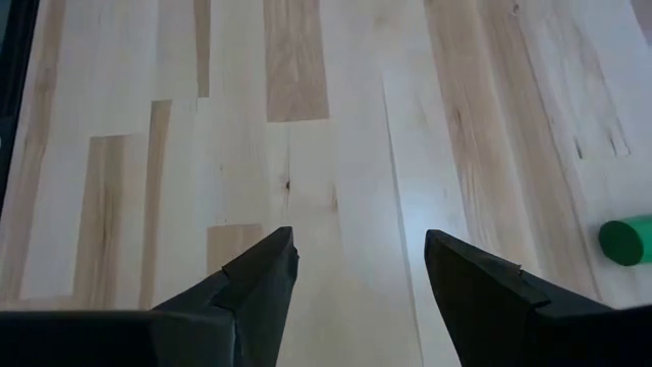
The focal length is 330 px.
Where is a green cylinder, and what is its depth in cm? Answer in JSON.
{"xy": [626, 234], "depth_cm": 20.6}
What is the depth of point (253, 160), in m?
0.24
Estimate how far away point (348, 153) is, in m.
0.24
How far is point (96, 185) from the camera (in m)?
0.23
